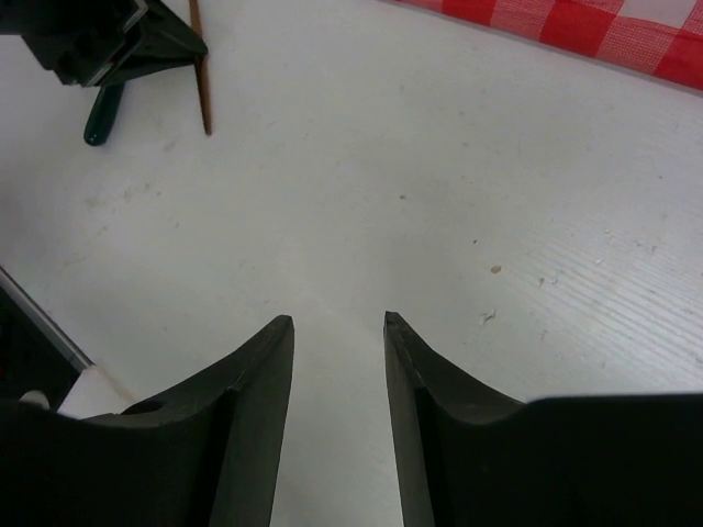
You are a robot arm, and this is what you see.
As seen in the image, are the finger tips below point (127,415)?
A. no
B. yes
A.

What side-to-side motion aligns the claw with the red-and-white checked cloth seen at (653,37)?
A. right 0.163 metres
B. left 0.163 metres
A.

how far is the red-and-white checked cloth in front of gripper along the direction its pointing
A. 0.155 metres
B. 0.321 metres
A.

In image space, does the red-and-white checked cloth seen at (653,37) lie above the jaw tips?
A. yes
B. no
A.

